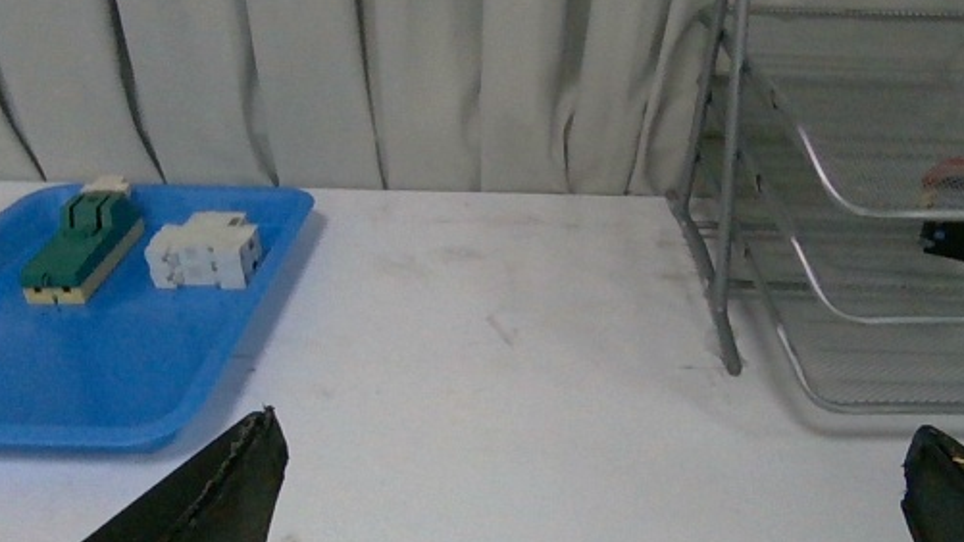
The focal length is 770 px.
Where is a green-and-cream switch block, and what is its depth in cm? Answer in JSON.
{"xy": [79, 243], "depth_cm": 60.3}
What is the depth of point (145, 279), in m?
0.611
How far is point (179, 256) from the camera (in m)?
0.591
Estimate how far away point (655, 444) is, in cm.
46.4
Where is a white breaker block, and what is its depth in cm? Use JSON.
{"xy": [206, 252], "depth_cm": 59.0}
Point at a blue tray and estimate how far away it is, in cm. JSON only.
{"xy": [91, 341], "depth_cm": 54.3}
